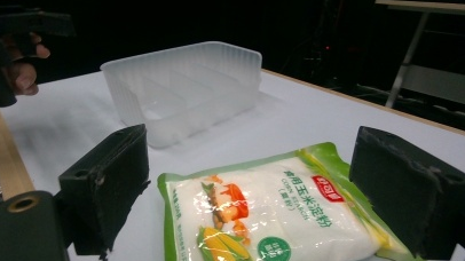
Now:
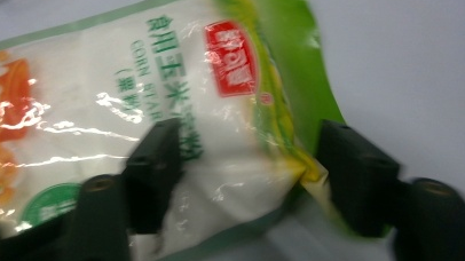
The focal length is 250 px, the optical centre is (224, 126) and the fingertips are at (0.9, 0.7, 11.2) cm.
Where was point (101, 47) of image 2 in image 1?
[266, 179]
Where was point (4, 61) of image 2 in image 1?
[222, 183]
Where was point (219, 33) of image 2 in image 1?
[317, 178]
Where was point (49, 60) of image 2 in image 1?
[244, 183]
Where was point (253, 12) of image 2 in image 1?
[325, 169]
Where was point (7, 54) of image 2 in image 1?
[219, 178]
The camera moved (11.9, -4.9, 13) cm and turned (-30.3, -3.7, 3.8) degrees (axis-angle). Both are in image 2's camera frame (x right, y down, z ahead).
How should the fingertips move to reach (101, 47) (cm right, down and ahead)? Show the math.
In image 1: (266, 179)
Lens distortion: small
Corrected for the turn = (266, 179) rotated by (30.3, 3.7, -3.8) degrees = (284, 39)
Shift in x = 284 - 101 = 183 px
Pixels from centre = 284 - 224 = 60 px
Depth = (focal length * move right - pixels from centre * move ahead) / shift = (250 * 11.9 - 60 * 13) / 183 = (2975 - 780) / 183 = 2195 / 183 = 12.0 cm
Right of the camera = (x - centre x) * depth / focal length = (101 - 224) * 12.0 / 250 = -5.9 cm
Down from the camera = (y - centre y) * depth / focal length = (47 - 126) * 12.0 / 250 = -3.8 cm
From the fingertips = (right, down, depth) - fingertips = (-5.9, -3.8, 12.0) - (0.9, 0.7, 11.2) = (-6.8, -4.5, 0.8) cm
Between the fingers? no
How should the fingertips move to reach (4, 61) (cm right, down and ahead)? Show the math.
In image 1: (222, 183)
Lens distortion: small
Corrected for the turn = (222, 183) rotated by (30.3, 3.7, -3.8) degrees = (238, 47)
Shift in x = 238 - 4 = 234 px
Pixels from centre = 238 - 224 = 14 px
Depth = (focal length * move right - pixels from centre * move ahead) / shift = (250 * 11.9 - 14 * 13) / 234 = (2975 - 182) / 234 = 2793 / 234 = 11.9 cm
Right of the camera ≈ -10.6 cm
Down from the camera ≈ -3.2 cm
From the fingertips = (right, down, depth) - fingertips = (-10.6, -3.2, 11.9) - (0.9, 0.7, 11.2) = (-11.5, -3.9, 0.7) cm
Between the fingers? no
